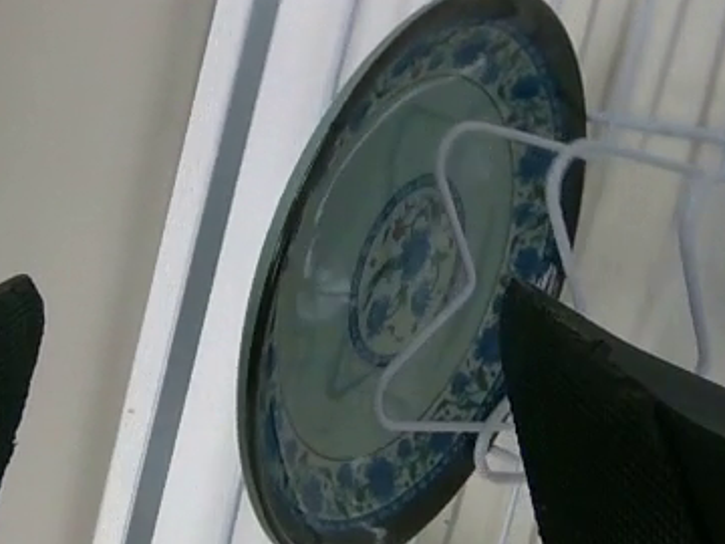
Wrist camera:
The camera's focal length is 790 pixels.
> Sideways, where's the blue-rimmed plate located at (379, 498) compared to the fingertips?
2.7 cm to the right, approximately.
